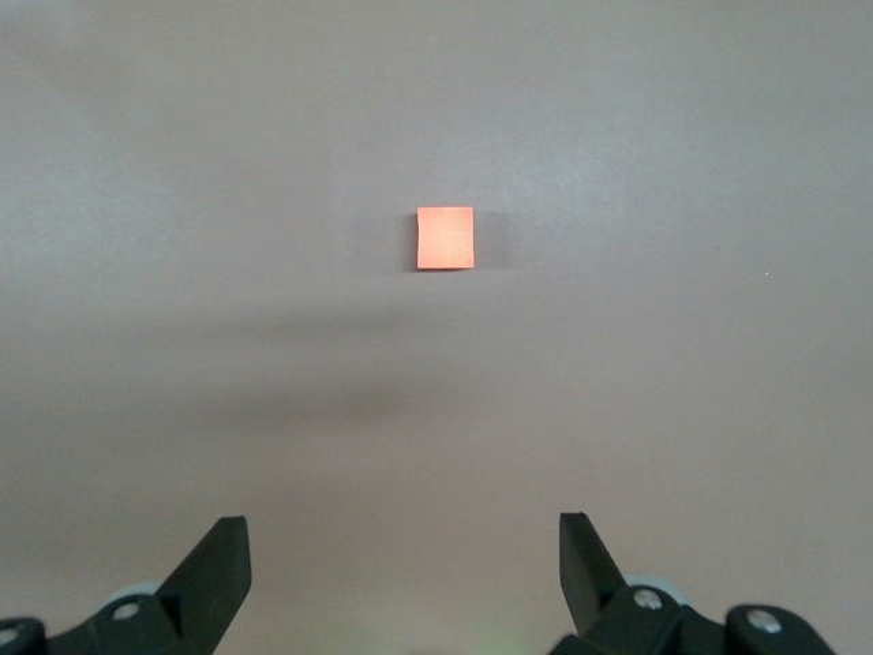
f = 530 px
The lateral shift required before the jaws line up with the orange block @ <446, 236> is 2.2 cm right.
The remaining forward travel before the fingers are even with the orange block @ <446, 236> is 41.7 cm.
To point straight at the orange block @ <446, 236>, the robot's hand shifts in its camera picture up.
